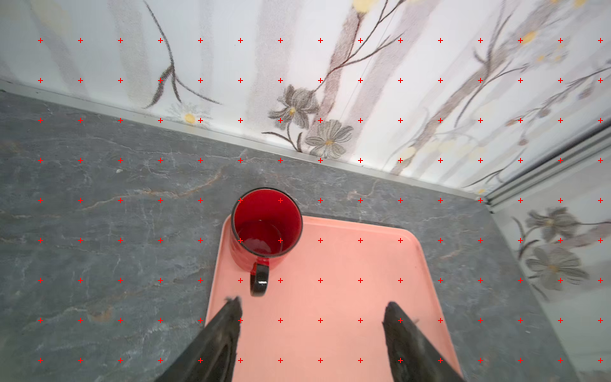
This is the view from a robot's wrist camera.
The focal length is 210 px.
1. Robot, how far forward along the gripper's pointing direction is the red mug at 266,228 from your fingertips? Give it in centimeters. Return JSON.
{"estimate_cm": 21.7}
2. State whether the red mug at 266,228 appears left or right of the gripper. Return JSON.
{"estimate": "left"}
